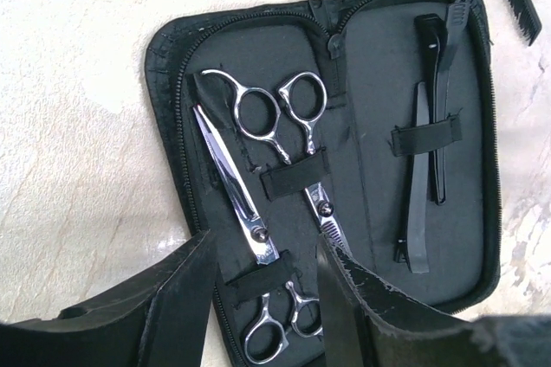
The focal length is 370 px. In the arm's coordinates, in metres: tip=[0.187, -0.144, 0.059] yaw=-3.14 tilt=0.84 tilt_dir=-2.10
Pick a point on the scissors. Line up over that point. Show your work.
Scissors: at (256, 231)
Spot straight below the gripper: (225, 216)
Gap right in the picture ≈ 0.014 m
Gap up in the picture ≈ -0.008 m
Picture right, in the arm's axes = (cos(yaw), sin(yaw)) = (cos(-3.14), sin(-3.14)) = (-1.000, -0.002)
Picture up, in the arm's axes = (-sin(yaw), cos(yaw)) = (0.002, -1.000)
Move = gap right × picture right + gap up × picture up = 0.014 × (-1.000, -0.002) + (-0.008) × (0.002, -1.000) = (-0.014, 0.008) m
New position = tip + move = (0.187, -0.144) + (-0.014, 0.008) = (0.173, -0.136) m
Length of the move = √((-0.014)² + 0.008²) = 0.016 m
Lined up already (within 0.02 m)? 0.016 < 0.02, so yes
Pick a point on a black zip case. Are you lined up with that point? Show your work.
Black zip case: at (354, 37)
Spot straight below the gripper: (225, 216)
Gap right in the picture ≈ 0.075 m
Gap up in the picture ≈ 0.094 m
Picture right, in the arm's axes = (cos(yaw), sin(yaw)) = (cos(-3.14), sin(-3.14)) = (-1.000, -0.002)
Picture up, in the arm's axes = (-sin(yaw), cos(yaw)) = (0.002, -1.000)
Move = gap right × picture right + gap up × picture up = 0.075 × (-1.000, -0.002) + 0.094 × (0.002, -1.000) = (-0.075, -0.094) m
New position = tip + move = (0.187, -0.144) + (-0.075, -0.094) = (0.112, -0.238) m
Length of the move = √((-0.075)² + (-0.094)²) = 0.120 m
Lined up (within 0.02 m)? 0.120 ≥ 0.02, so no
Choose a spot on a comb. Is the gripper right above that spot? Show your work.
Comb: at (531, 22)
Spot straight below the gripper: (225, 216)
Gap right in the picture ≈ 0.258 m
Gap up in the picture ≈ 0.131 m
Picture right, in the arm's axes = (cos(yaw), sin(yaw)) = (cos(-3.14), sin(-3.14)) = (-1.000, -0.002)
Picture up, in the arm's axes = (-sin(yaw), cos(yaw)) = (0.002, -1.000)
Move = gap right × picture right + gap up × picture up = 0.258 × (-1.000, -0.002) + 0.131 × (0.002, -1.000) = (-0.258, -0.132) m
New position = tip + move = (0.187, -0.144) + (-0.258, -0.132) = (-0.071, -0.276) m
Length of the move = √((-0.258)² + (-0.132)²) = 0.290 m
Lined up (within 0.02 m)? 0.290 ≥ 0.02, so no
